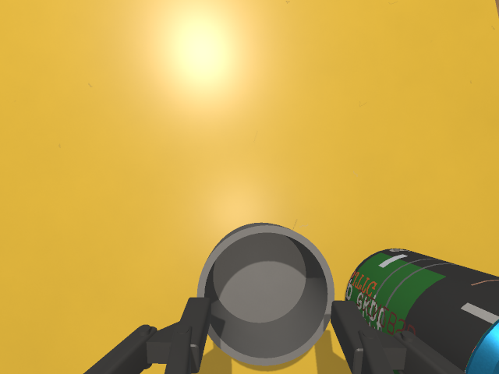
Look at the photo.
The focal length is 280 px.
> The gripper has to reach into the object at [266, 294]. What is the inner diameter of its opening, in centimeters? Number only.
6.9
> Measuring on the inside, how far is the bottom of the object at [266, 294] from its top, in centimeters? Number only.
4.0
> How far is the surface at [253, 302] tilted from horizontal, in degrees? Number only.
0
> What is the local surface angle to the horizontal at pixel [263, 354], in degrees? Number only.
87
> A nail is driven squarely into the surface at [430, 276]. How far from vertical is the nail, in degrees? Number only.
90
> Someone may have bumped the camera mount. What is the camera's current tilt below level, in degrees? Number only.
86
